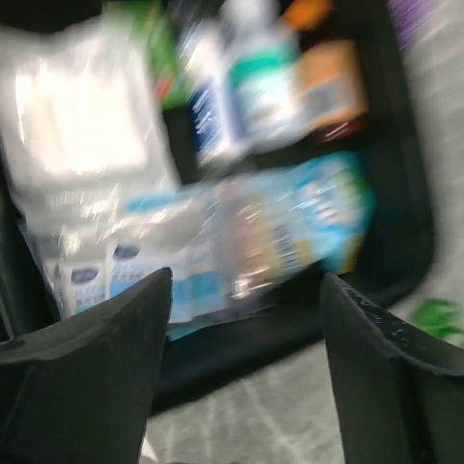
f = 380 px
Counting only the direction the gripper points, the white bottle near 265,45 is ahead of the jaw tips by 162 mm.
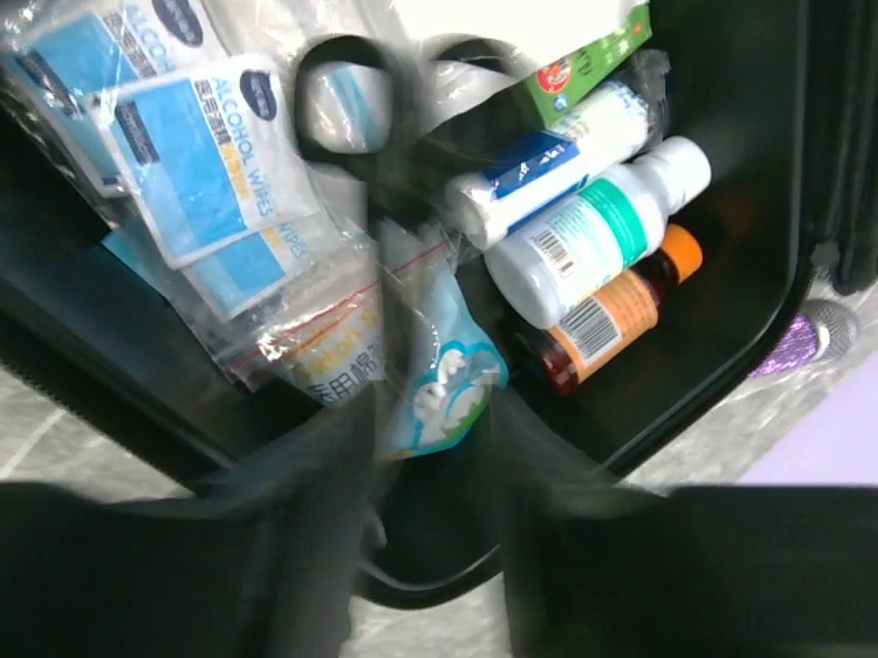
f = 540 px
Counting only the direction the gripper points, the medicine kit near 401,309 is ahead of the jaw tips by 61 mm.
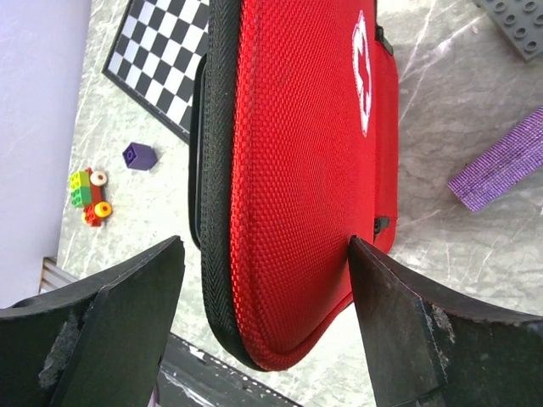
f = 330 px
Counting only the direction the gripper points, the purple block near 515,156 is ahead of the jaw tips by 126 mm.
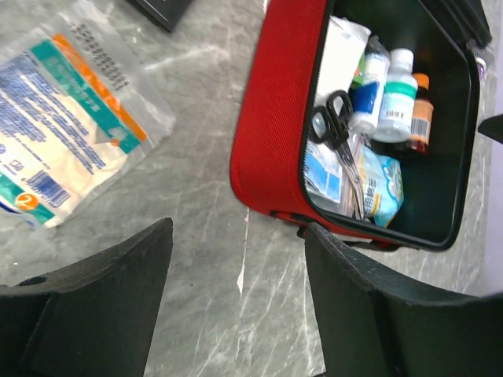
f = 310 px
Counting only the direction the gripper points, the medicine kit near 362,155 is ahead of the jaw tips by 164 mm.
